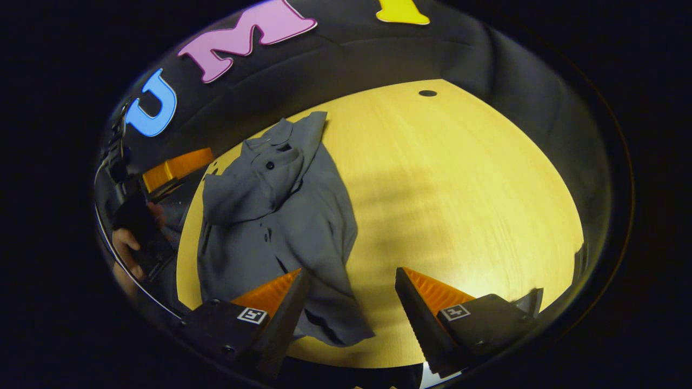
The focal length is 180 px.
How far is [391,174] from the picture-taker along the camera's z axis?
0.26 metres

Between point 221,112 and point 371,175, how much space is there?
0.56 m

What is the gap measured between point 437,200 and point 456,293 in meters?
0.15

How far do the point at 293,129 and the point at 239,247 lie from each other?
389 mm

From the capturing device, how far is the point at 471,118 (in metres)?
0.27

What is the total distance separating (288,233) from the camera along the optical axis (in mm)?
240

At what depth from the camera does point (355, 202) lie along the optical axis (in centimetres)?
25.3

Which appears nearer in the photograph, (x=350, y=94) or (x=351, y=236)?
(x=351, y=236)

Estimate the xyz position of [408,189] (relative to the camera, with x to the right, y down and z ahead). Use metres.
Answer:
(0.086, -0.014, 0.233)

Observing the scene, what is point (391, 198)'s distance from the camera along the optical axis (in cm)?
23.5

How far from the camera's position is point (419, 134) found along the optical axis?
0.29 m

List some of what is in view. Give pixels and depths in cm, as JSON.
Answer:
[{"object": "pale wooden table", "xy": [459, 179], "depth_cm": 21.1}]

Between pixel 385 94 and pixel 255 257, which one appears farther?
pixel 385 94

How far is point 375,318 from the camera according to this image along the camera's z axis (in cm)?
15.2

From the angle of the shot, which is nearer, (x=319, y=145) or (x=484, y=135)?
(x=484, y=135)

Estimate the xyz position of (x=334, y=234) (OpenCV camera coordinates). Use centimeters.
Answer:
(-1.6, 5.1, 21.5)

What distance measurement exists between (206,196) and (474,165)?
0.60m

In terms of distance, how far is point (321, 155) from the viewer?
1.063ft
